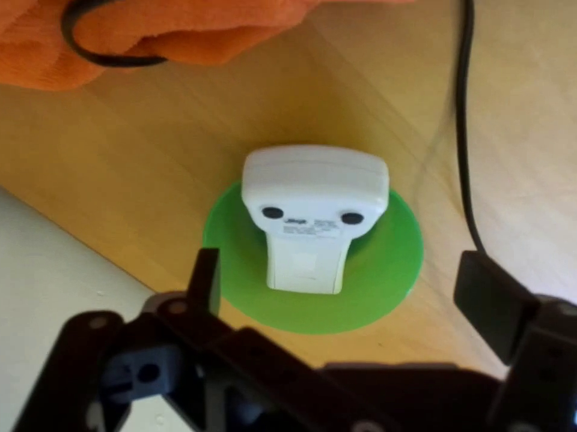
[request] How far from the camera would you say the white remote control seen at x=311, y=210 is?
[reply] ~7.7in
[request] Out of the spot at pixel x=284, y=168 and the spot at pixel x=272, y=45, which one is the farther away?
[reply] the spot at pixel x=272, y=45
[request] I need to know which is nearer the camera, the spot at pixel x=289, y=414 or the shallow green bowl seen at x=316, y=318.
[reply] the spot at pixel x=289, y=414
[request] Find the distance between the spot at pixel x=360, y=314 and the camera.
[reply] ~10.5in
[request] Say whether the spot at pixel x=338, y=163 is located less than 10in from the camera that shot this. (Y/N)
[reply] Y
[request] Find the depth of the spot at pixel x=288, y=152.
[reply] ~7.4in
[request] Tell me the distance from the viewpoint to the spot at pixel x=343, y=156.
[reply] ~7.3in
